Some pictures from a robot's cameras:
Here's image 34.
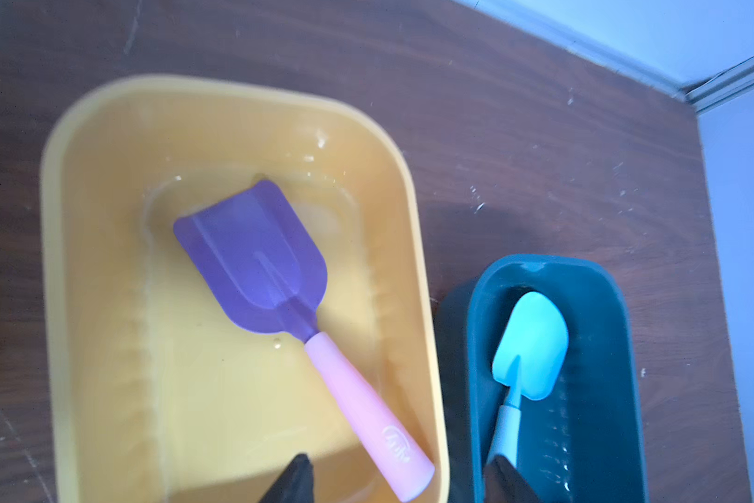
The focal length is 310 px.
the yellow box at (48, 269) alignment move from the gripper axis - 13.4 cm left, then 3.4 cm up
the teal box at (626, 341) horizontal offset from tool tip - 19.3 cm right
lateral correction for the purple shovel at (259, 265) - left
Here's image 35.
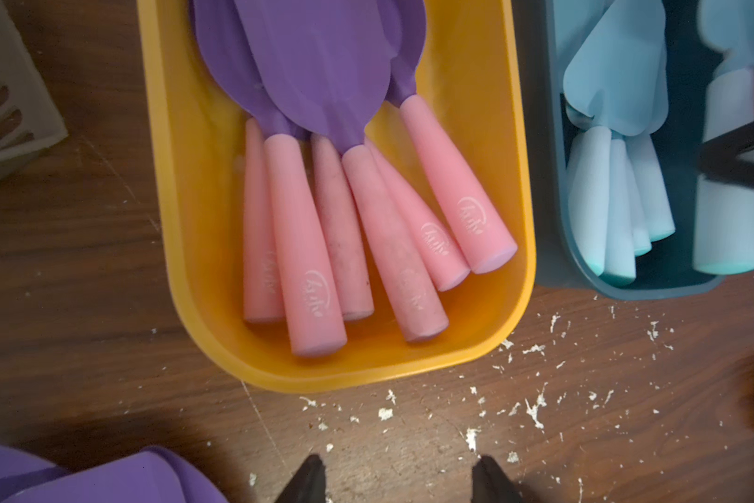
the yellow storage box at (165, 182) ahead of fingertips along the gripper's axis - 5.6 cm
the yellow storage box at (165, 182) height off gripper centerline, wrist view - 6.3 cm up
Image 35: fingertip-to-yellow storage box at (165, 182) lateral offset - 8.6 cm left
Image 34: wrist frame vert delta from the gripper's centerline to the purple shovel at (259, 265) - 0.6 cm up
